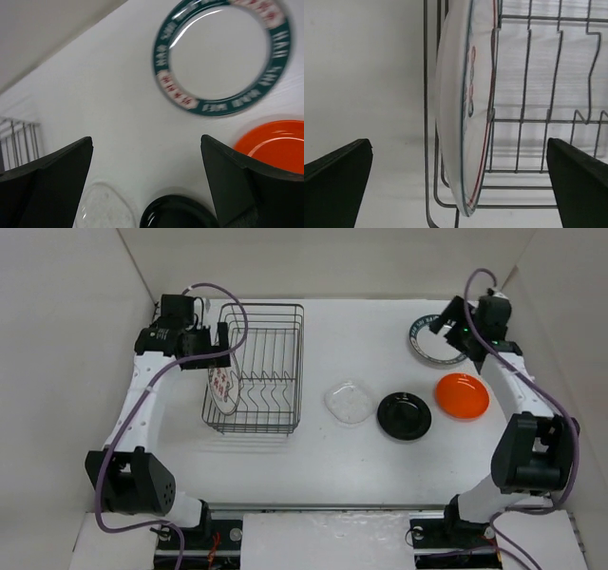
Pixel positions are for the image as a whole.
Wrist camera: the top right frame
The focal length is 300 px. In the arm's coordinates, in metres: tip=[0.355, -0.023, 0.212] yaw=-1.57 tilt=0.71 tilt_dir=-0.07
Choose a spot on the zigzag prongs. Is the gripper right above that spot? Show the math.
Zigzag prongs: pixel (590, 87)
Where the gripper would land: (456, 143)
Gap right in the picture ≈ 0.157 m
Gap up in the picture ≈ 0.008 m
Picture right, in the arm's axes = (cos(yaw), sin(yaw)) = (cos(-1.57), sin(-1.57)) = (0.001, -1.000)
Picture up, in the arm's axes = (-sin(yaw), cos(yaw)) = (1.000, 0.001)
Move = gap right × picture right + gap up × picture up = 0.157 × (0.001, -1.000) + 0.008 × (1.000, 0.001) = (0.008, -0.157) m
Goal = tip + move = (0.355, -0.023) + (0.008, -0.157) = (0.363, -0.180) m
Length of the move = √(0.008² + (-0.157)²) = 0.157 m
Lined up (within 0.02 m)? 0.157 ≥ 0.02, so no
